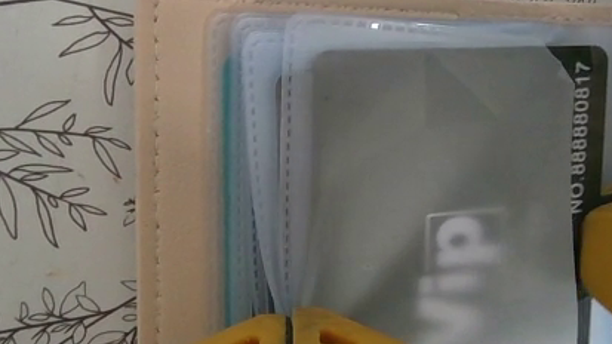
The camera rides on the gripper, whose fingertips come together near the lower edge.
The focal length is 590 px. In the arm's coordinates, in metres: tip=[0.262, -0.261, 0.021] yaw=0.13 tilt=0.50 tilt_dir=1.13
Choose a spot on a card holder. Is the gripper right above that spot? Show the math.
Card holder: at (163, 168)
Going straight down, the gripper lands at: (267, 312)
Offset right in the image ~ -0.019 m
Offset up in the image ~ 0.028 m
Image right, in the arm's axes = (cos(yaw), sin(yaw)) = (cos(0.13), sin(0.13)) = (0.992, 0.130)
Image up, in the arm's axes = (-sin(yaw), cos(yaw)) = (-0.130, 0.992)
Move = offset right * image right + offset up * image up = -0.019 * (0.992, 0.130) + 0.028 * (-0.130, 0.992) = (-0.022, 0.025) m
New position = tip + move = (0.262, -0.261) + (-0.022, 0.025) = (0.240, -0.236) m
Length of the move = sqrt((-0.022)**2 + 0.025**2) = 0.033 m
Lined up (within 0.02 m)? 0.033 >= 0.02, so no
